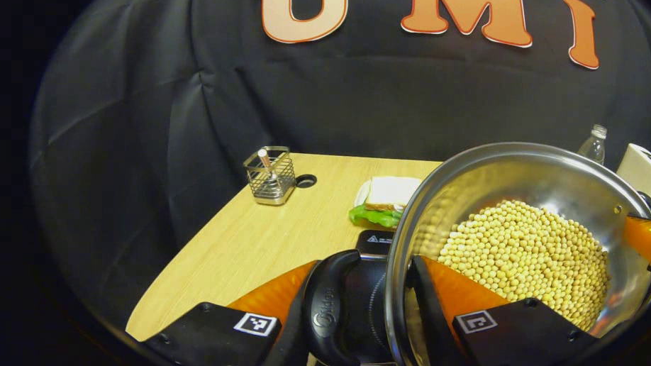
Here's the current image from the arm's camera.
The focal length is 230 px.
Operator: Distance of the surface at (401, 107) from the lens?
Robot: About 0.512 m.
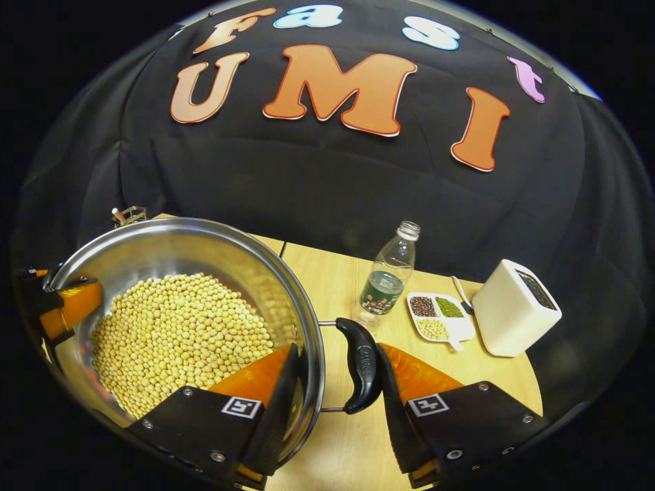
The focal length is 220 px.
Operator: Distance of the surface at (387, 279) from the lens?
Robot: About 0.301 m.
